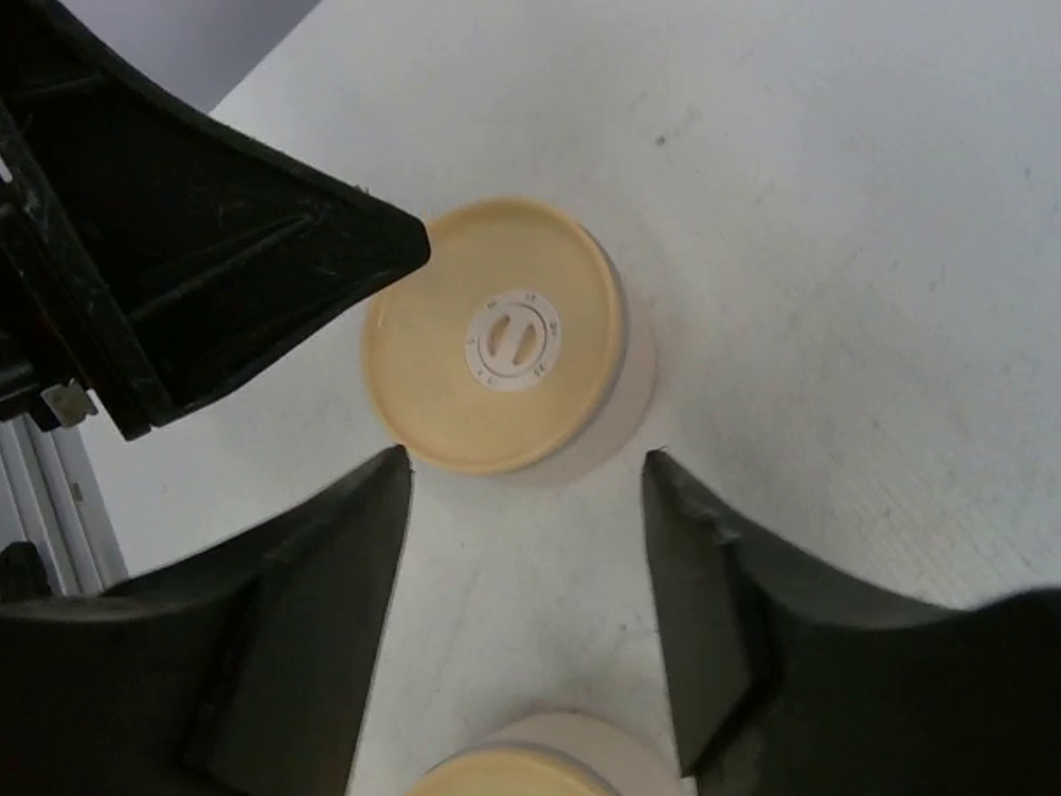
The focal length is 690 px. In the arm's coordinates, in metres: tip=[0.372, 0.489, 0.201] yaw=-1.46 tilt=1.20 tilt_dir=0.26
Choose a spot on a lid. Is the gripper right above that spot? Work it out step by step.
Lid: pixel (492, 350)
Where the gripper would land: (681, 529)
Offset right in the picture ≈ -0.059 m
Offset up in the picture ≈ 0.066 m
Picture right, in the arm's axes = (cos(yaw), sin(yaw)) = (cos(-1.46), sin(-1.46)) = (0.111, -0.994)
Picture up, in the arm's axes = (-sin(yaw), cos(yaw)) = (0.994, 0.111)
Move = offset right · picture right + offset up · picture up = -0.059 · (0.111, -0.994) + 0.066 · (0.994, 0.111) = (0.059, 0.066) m
New position = tip + move = (0.372, 0.489) + (0.059, 0.066) = (0.431, 0.555) m
Distance to move = √(0.059² + 0.066²) = 0.089 m
Lined up (within 0.02 m)? 0.089 ≥ 0.02, so no
